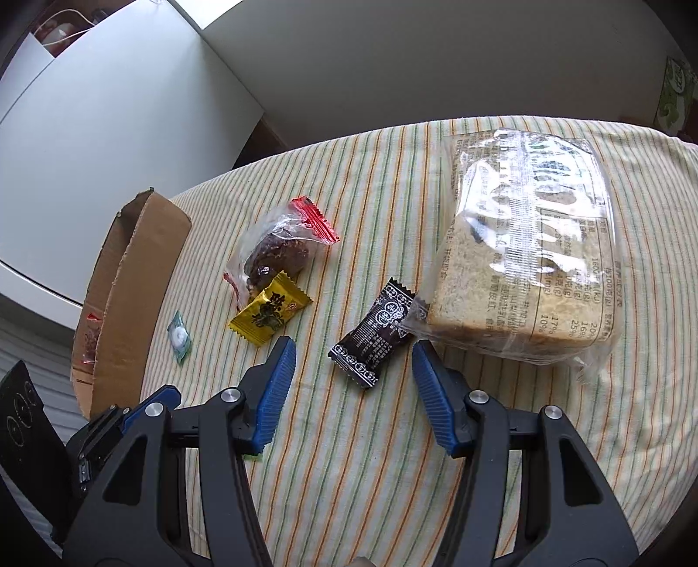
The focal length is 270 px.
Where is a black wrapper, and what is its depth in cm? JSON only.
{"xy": [375, 334], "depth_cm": 12.6}
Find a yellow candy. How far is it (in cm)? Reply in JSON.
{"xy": [271, 309], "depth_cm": 14.7}
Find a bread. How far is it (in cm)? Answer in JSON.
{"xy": [530, 265], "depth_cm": 7.7}
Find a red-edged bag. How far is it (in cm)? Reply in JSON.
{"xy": [282, 248], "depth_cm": 15.0}
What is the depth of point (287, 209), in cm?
16.7
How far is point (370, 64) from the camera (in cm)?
45.1
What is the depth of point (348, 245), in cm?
16.1
